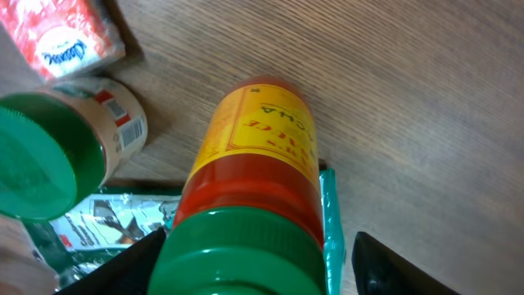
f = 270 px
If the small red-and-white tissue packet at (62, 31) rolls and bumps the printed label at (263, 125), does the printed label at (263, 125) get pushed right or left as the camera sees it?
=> right
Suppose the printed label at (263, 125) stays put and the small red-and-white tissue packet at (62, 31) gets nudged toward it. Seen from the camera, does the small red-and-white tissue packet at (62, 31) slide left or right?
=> right
